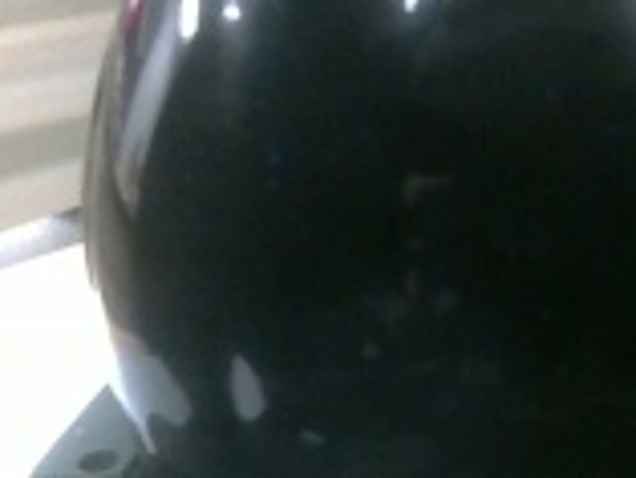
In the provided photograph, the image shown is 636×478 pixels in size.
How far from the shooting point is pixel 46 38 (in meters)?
1.558

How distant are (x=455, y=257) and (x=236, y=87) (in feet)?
0.056

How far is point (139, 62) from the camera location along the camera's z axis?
0.064m

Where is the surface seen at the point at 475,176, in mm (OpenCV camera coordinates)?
(9, -3, 49)

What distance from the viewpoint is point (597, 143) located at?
0.047 m

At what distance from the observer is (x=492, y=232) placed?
49 millimetres

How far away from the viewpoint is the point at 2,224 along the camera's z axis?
5.258 ft

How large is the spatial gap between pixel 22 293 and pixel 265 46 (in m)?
0.450

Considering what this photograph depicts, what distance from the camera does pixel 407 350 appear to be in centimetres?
5.3

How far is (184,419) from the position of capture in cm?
6.4

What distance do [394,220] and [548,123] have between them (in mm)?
10

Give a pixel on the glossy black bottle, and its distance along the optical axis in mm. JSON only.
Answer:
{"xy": [585, 269], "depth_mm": 48}

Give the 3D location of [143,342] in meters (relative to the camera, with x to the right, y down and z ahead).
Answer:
(-0.012, 0.008, 0.065)

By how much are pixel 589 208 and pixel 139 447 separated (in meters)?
0.051

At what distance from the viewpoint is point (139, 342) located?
0.066 metres
